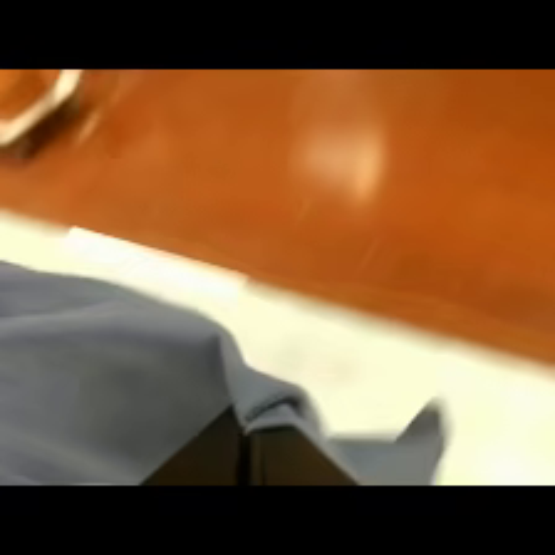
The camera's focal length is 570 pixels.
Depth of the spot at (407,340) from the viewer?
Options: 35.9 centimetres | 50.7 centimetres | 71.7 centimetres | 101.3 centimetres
71.7 centimetres
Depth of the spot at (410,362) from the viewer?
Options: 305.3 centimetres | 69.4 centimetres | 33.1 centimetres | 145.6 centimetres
69.4 centimetres
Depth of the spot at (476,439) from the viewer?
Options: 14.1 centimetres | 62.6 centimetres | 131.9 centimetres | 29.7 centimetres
62.6 centimetres
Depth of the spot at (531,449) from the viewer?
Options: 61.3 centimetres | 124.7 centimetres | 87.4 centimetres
61.3 centimetres
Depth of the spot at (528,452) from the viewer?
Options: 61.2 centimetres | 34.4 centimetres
61.2 centimetres
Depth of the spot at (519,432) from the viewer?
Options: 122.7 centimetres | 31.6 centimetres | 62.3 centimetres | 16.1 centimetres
62.3 centimetres
